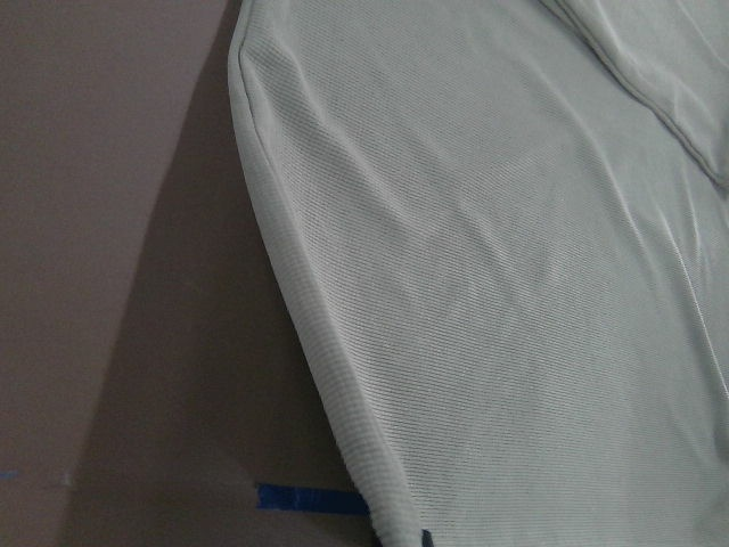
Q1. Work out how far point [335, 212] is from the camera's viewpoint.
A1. 25.8 cm

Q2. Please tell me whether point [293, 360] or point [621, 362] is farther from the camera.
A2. Point [621, 362]

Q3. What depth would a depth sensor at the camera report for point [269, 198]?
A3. 22.4 cm

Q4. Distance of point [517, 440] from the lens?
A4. 31.0 cm

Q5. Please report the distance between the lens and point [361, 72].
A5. 27.6 cm

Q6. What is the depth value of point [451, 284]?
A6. 29.4 cm

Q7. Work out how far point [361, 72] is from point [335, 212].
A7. 7.8 cm

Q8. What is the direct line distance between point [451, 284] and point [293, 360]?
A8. 10.4 cm

